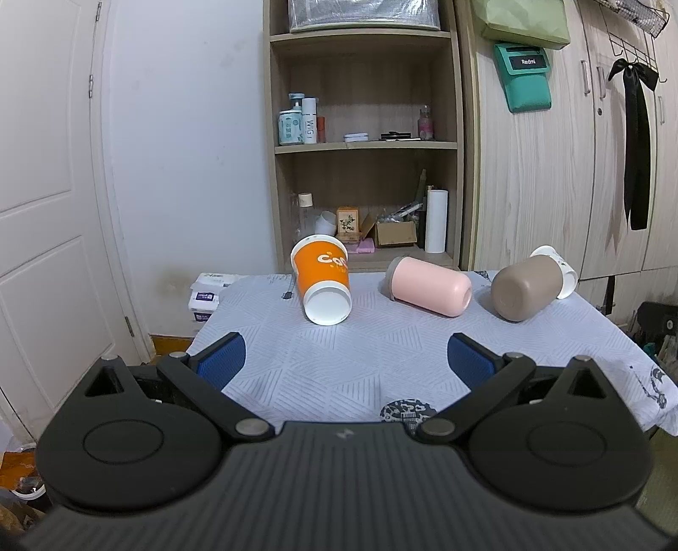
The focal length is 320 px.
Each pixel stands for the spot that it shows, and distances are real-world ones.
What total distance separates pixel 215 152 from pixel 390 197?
0.67 metres

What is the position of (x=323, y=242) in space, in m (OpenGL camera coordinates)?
(-0.030, 0.028, -0.480)

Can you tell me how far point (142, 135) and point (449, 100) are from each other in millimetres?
1157

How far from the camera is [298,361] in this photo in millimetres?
337

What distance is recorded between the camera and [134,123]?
1.02 m

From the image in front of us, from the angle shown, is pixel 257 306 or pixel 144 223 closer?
pixel 257 306

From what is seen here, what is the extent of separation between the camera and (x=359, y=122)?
969 mm

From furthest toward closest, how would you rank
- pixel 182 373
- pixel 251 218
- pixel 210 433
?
pixel 251 218 > pixel 182 373 > pixel 210 433

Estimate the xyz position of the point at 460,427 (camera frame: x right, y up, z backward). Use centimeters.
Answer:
(2.6, -3.7, -6.0)

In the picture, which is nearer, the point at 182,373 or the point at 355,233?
the point at 182,373

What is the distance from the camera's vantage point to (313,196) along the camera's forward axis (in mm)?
1059

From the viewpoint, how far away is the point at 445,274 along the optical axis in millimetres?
408

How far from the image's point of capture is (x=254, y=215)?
3.813 feet

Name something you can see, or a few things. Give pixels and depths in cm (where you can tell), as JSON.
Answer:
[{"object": "pink cup", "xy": [428, 285], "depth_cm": 41.1}, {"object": "white door", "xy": [51, 212]}, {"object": "white floral paper cup", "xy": [559, 271], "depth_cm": 38.8}, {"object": "white patterned cloth", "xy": [360, 360], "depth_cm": 33.6}, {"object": "orange paper cup", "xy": [323, 285], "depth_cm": 38.8}, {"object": "taupe cup", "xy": [523, 287], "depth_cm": 35.5}]

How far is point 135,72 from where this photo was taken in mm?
938

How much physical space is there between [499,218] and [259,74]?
935 mm

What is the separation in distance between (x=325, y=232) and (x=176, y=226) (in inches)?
26.23

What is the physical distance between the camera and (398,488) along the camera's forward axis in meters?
0.04
